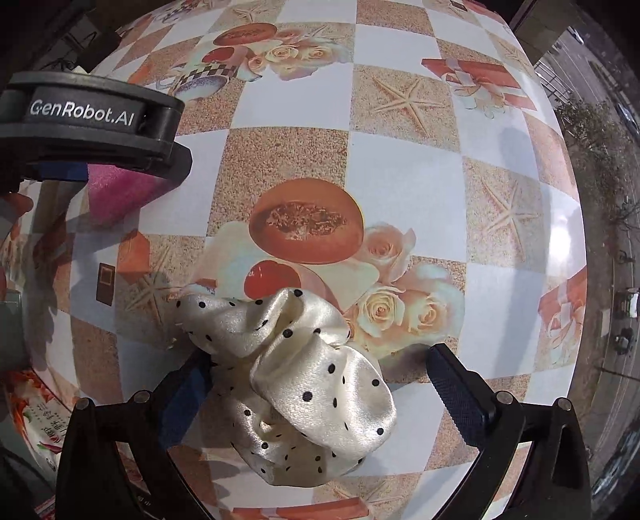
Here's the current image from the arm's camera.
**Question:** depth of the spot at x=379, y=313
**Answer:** about 10.9 cm

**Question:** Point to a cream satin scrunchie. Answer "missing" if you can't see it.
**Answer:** x=316, y=384

